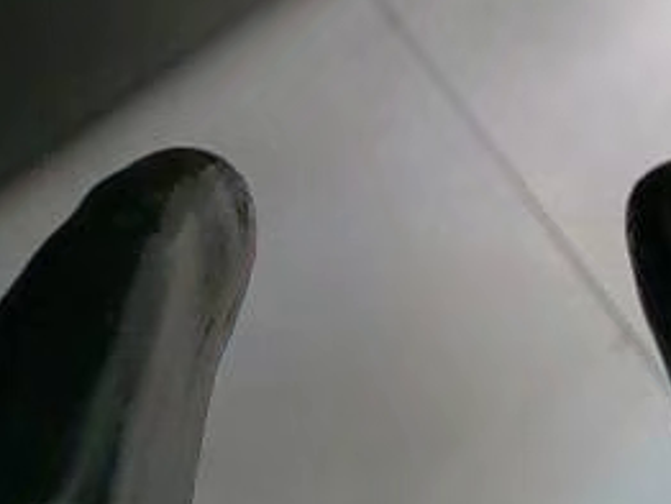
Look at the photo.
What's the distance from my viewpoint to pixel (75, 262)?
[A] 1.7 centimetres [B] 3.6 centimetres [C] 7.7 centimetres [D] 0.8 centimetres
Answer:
C
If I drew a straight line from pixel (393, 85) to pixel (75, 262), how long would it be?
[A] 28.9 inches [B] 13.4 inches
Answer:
A
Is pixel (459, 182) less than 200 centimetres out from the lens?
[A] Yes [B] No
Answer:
A
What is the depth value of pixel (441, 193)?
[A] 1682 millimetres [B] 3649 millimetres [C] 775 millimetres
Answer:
C
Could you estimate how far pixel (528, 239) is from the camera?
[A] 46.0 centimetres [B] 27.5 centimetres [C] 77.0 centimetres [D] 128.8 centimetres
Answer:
C
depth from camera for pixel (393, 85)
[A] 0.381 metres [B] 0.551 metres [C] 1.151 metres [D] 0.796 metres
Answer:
D
